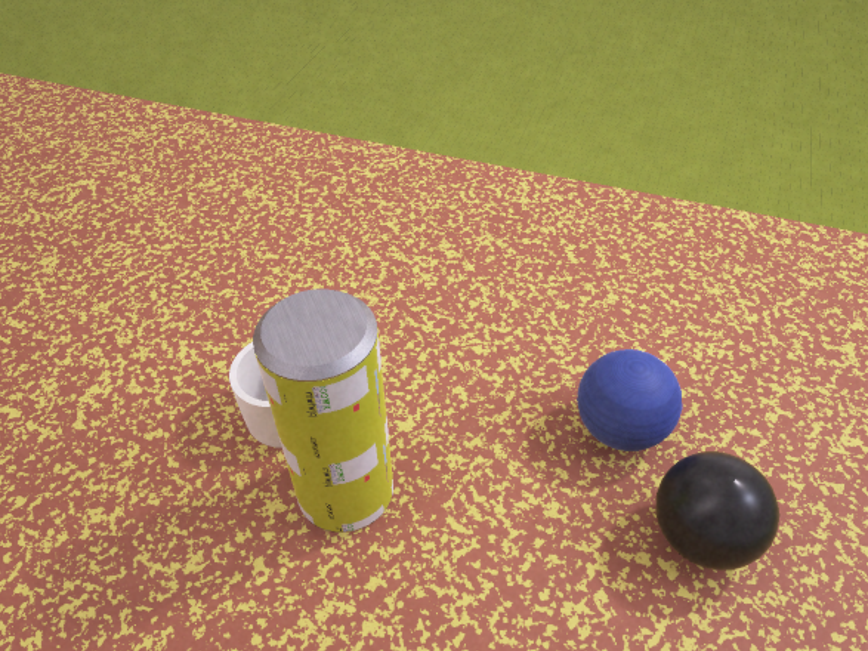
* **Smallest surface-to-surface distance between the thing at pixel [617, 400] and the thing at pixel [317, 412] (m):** 0.109
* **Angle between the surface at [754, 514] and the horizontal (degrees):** 37
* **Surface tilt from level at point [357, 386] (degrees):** 90
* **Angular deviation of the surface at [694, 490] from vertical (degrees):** 53
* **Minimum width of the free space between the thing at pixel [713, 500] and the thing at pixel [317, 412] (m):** 0.136
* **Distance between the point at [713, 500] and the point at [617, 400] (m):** 0.070
